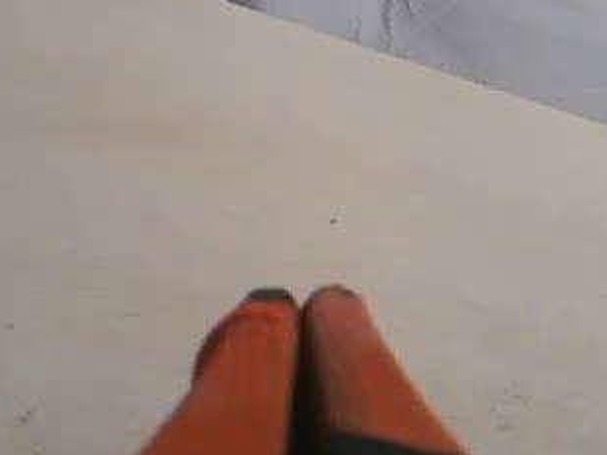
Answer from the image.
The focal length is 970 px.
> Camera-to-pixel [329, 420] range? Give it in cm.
9.0
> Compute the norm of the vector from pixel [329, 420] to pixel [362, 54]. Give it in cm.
60.7
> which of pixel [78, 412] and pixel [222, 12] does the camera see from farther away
pixel [222, 12]
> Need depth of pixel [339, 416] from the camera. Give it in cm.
8.9
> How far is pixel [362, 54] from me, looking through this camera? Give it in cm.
67.9
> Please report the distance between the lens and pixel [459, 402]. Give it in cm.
42.2
